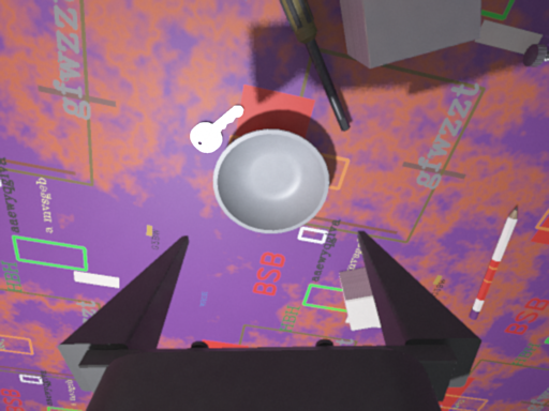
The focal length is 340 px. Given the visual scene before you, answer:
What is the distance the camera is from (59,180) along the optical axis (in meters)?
0.285

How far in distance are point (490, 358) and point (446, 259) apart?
0.171 m

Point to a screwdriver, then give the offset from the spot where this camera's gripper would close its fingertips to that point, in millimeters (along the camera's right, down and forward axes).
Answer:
(306, 34), offset (21, -123, 52)

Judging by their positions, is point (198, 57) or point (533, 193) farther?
point (533, 193)

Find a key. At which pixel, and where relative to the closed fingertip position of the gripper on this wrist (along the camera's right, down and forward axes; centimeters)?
(212, 131), offset (-4.6, -7.1, 9.5)

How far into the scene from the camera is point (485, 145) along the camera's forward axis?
10.60 inches

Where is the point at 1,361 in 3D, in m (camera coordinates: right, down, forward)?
(-0.321, 0.184, 0.403)

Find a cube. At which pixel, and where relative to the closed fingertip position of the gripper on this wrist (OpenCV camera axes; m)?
[358,299], offset (0.075, 0.067, 0.134)

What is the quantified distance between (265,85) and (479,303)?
30.0 cm

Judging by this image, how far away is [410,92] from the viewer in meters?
0.249

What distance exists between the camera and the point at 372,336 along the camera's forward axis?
382mm

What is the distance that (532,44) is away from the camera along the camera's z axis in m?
0.229

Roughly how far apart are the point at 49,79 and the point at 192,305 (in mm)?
237

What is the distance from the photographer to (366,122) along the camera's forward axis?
26.0 centimetres

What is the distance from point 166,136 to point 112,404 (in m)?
0.218

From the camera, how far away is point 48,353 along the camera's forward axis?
39.7cm

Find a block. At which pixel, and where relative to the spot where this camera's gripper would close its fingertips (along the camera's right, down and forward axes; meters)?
(406, 27), offset (0.067, -0.104, 0.006)

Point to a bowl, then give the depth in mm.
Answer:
(270, 181), 281 mm

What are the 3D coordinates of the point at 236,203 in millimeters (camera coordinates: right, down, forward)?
(-31, -1, 279)

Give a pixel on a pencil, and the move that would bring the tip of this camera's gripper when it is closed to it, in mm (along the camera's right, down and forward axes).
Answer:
(493, 263), offset (207, 40, 156)

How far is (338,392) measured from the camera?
0.076m

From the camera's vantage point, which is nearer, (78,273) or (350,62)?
(350,62)
